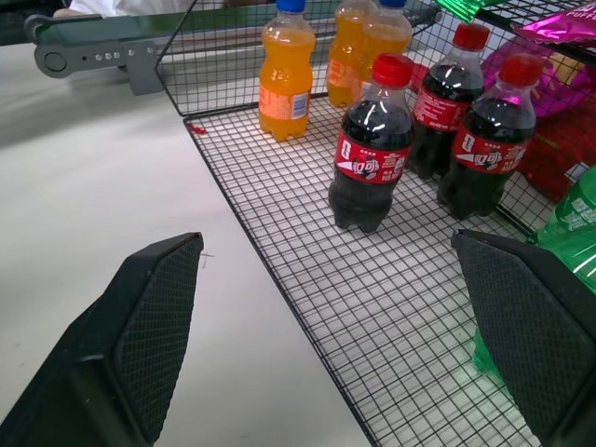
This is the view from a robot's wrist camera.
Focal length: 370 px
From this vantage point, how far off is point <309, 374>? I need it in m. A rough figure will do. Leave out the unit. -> 0.26
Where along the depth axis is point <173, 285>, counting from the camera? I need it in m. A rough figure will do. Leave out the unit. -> 0.08
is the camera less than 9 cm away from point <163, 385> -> Yes.
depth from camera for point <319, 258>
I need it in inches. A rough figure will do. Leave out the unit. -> 13
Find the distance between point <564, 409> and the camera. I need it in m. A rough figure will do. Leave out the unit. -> 0.06
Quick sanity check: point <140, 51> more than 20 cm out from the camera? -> Yes.
